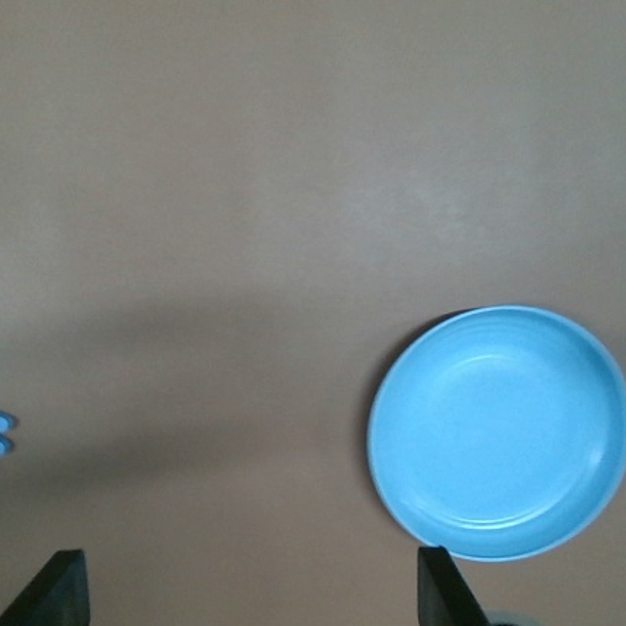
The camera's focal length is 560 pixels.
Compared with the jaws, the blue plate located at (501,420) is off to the right.
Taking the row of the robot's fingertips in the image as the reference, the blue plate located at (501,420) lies above it.
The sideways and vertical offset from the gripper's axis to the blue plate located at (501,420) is 17.7 centimeters to the right and 2.6 centimeters down.
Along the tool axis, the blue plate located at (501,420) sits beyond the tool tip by 26.9 centimeters.
